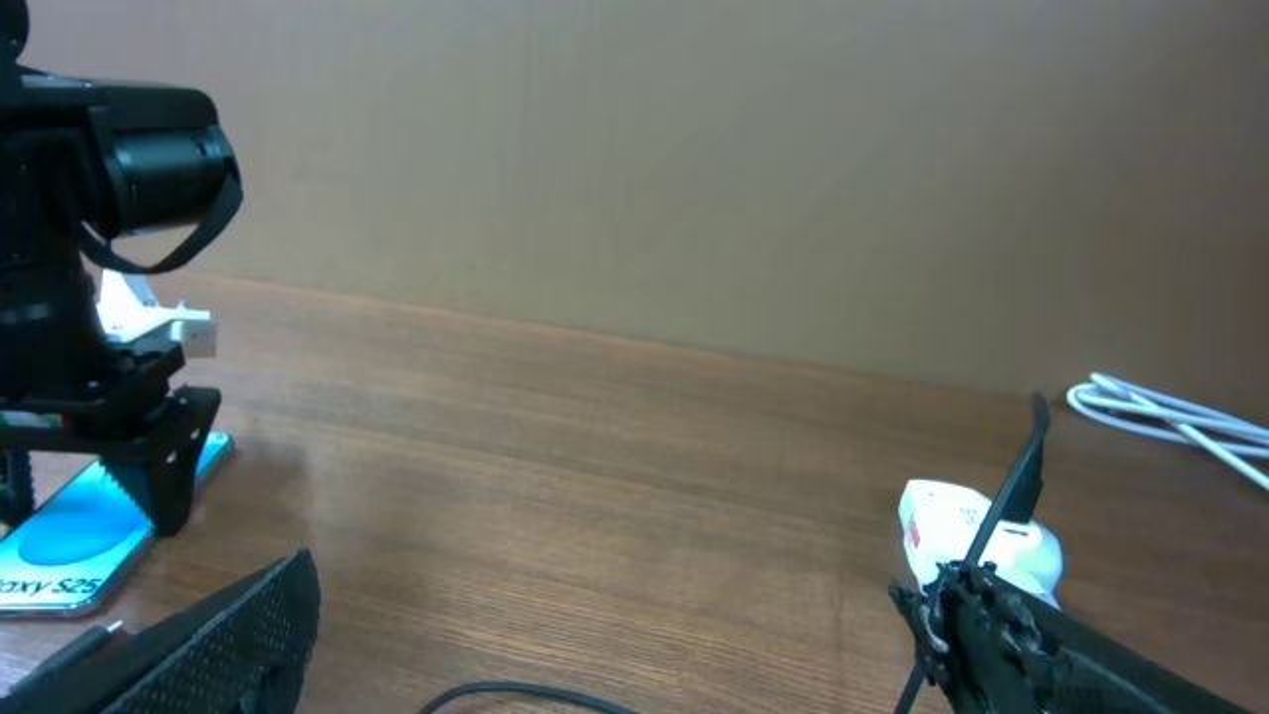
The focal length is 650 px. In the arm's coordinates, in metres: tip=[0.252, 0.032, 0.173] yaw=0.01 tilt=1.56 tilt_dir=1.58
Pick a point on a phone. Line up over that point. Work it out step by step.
Phone: at (58, 546)
Spot straight below the gripper: below the image
Gap right in the image ≈ -0.272 m
Gap up in the image ≈ 0.178 m
Image right, in the arm's axes = (cos(yaw), sin(yaw)) = (cos(0.01), sin(0.01)) = (1.000, 0.010)
Image up, in the arm's axes = (-sin(yaw), cos(yaw)) = (-0.010, 1.000)
Move = gap right * image right + gap up * image up = -0.272 * (1.000, 0.010) + 0.178 * (-0.010, 1.000) = (-0.274, 0.175) m
New position = tip + move = (0.252, 0.032) + (-0.274, 0.175) = (-0.022, 0.207) m
Length of the move = sqrt((-0.274)^2 + 0.175^2) = 0.325 m
Lined up to begin with (within 0.02 m)? 0.325 >= 0.02, so no
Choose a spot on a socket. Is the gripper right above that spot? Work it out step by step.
Socket: at (952, 534)
Spot straight below the gripper: below the image
Gap right in the image ≈ 0.183 m
Gap up in the image ≈ 0.193 m
Image right, in the arm's axes = (cos(yaw), sin(yaw)) = (cos(0.01), sin(0.01)) = (1.000, 0.010)
Image up, in the arm's axes = (-sin(yaw), cos(yaw)) = (-0.010, 1.000)
Move = gap right * image right + gap up * image up = 0.183 * (1.000, 0.010) + 0.193 * (-0.010, 1.000) = (0.181, 0.195) m
New position = tip + move = (0.252, 0.032) + (0.181, 0.195) = (0.433, 0.227) m
Length of the move = sqrt(0.181^2 + 0.195^2) = 0.266 m
Lined up (within 0.02 m)? 0.266 >= 0.02, so no
